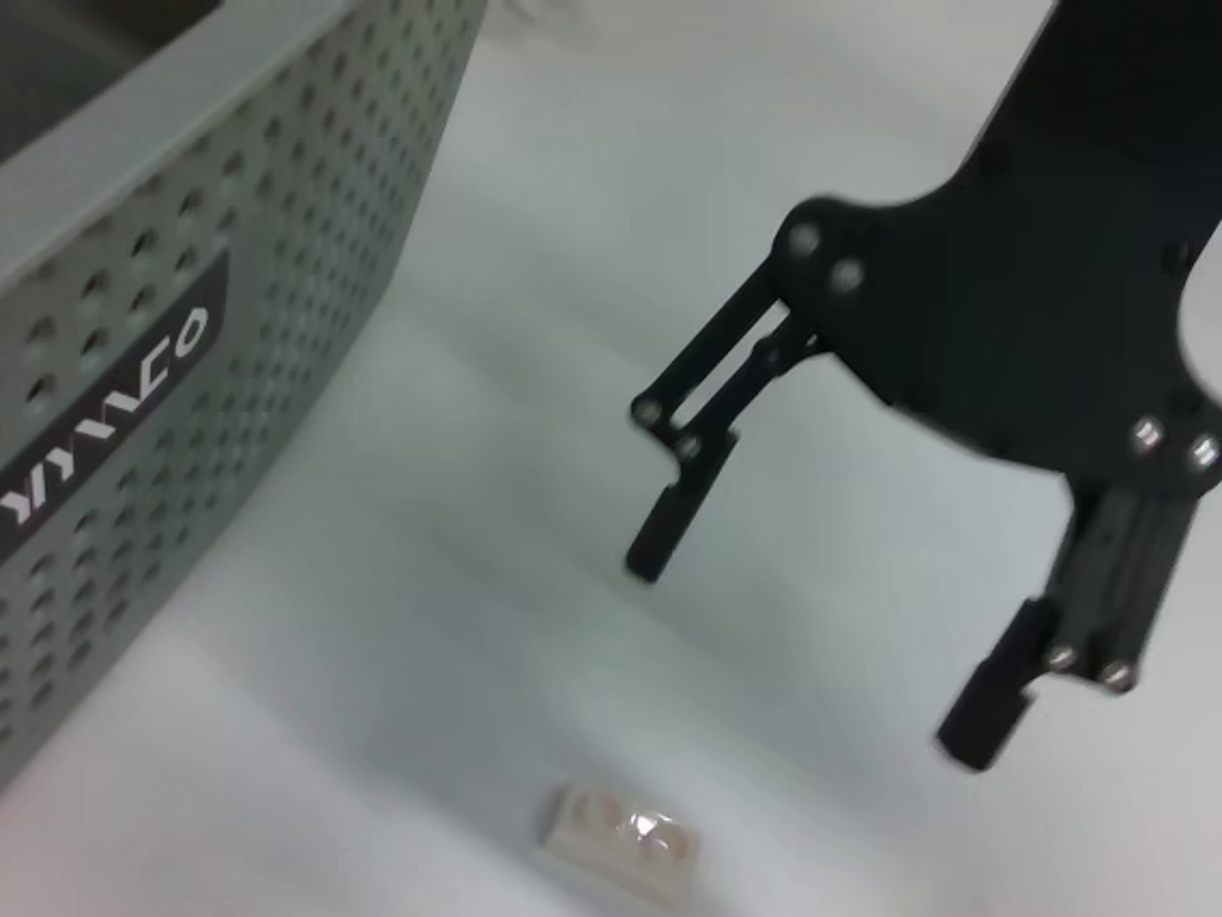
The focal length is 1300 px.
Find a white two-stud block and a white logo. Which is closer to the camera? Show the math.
White two-stud block: at (623, 842), depth ≈ 27.6 cm
White logo: at (22, 503), depth ≈ 17.4 cm
Comparison: 17.4 < 27.6
Answer: white logo
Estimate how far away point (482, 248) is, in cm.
38.4
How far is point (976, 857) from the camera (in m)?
0.315
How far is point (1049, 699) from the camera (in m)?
0.352
